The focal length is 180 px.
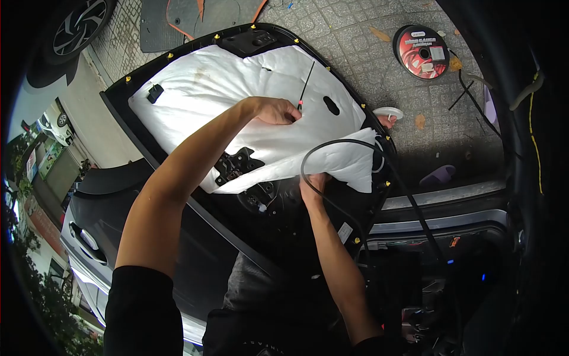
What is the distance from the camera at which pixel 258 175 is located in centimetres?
35.8

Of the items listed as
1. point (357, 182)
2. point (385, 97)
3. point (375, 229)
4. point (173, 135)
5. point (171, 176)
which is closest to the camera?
point (171, 176)

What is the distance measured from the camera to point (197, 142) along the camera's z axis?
0.22 metres

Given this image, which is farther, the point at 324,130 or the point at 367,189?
the point at 367,189

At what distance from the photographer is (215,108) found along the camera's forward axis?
360mm

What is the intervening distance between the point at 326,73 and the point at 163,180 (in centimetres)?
53.9

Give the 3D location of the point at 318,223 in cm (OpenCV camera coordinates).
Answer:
(7.9, 9.4, 40.6)

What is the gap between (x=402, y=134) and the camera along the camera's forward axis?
0.71 metres

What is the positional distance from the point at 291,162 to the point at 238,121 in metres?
0.12

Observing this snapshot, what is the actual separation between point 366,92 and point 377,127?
0.515 ft

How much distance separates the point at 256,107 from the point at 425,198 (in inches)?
27.06

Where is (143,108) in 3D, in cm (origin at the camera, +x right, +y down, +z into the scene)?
(-39.5, -20.8, 36.3)

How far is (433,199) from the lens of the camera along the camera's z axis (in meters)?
0.54

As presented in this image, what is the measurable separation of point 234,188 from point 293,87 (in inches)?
11.55

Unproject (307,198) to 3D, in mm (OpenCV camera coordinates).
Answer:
(55, 37, 424)

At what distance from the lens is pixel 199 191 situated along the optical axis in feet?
1.25

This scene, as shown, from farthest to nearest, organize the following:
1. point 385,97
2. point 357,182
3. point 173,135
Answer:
point 385,97
point 357,182
point 173,135

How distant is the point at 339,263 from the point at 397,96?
0.68 meters

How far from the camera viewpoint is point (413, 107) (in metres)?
0.59

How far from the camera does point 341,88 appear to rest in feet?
1.67

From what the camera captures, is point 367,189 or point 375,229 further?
point 375,229

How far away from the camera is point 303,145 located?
392 millimetres

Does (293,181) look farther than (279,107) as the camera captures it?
Yes
